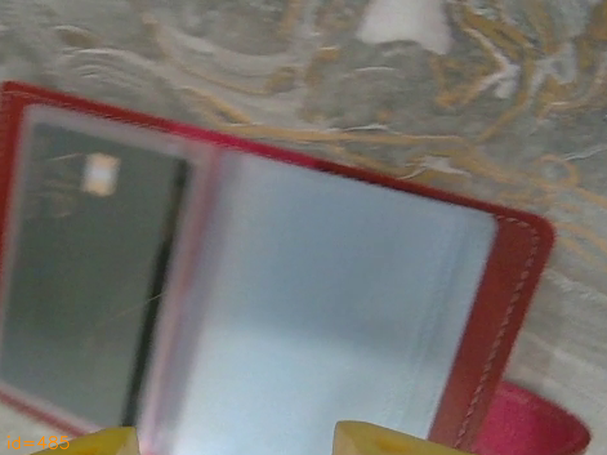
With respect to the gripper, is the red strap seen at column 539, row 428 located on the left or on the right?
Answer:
right
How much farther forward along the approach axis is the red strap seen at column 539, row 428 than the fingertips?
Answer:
1.0 inches
